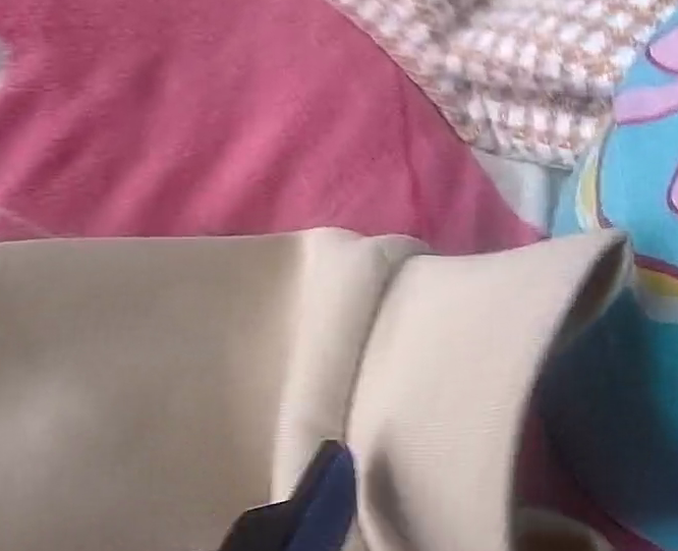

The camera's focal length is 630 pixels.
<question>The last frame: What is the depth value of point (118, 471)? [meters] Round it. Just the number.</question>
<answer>0.15</answer>
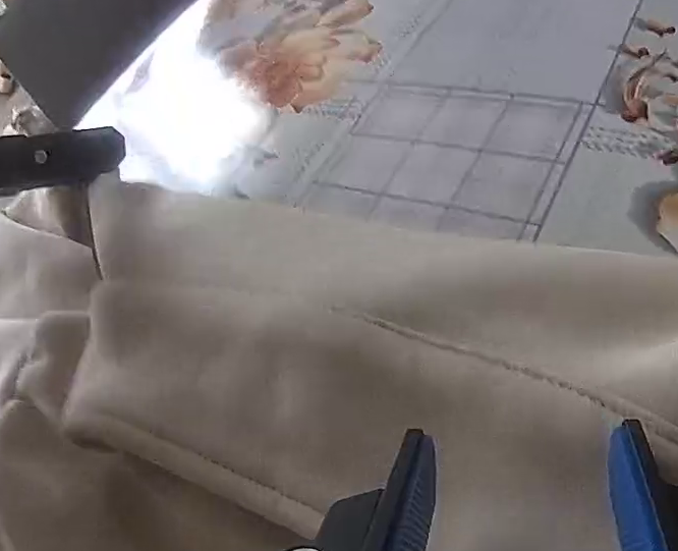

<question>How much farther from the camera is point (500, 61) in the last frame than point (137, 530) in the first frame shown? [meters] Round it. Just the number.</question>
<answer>0.12</answer>
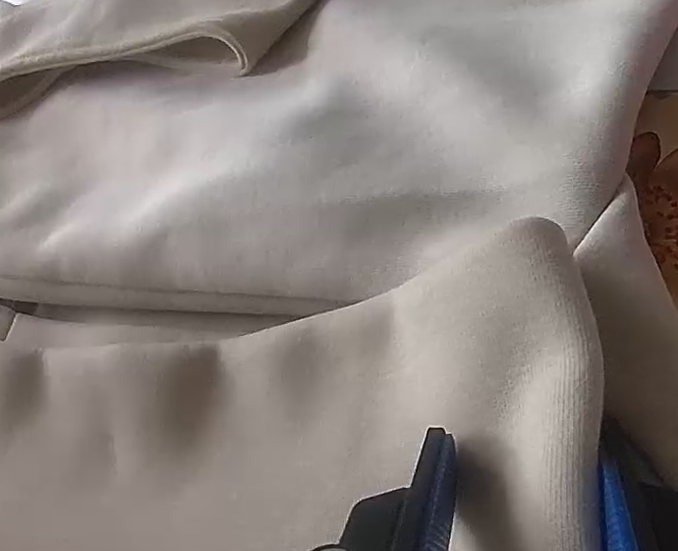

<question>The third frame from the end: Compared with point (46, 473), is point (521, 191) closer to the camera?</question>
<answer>no</answer>
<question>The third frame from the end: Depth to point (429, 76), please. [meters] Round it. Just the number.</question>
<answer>0.24</answer>
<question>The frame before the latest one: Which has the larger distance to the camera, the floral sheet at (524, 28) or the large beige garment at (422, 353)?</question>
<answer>floral sheet</answer>
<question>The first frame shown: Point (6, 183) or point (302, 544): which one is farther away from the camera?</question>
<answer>point (6, 183)</answer>
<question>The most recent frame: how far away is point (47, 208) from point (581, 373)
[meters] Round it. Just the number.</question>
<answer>0.20</answer>
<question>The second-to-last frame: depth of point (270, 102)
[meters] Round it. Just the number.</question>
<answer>0.31</answer>
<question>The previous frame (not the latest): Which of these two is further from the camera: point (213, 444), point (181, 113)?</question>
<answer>point (181, 113)</answer>
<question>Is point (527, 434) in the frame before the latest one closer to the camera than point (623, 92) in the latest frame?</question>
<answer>yes</answer>
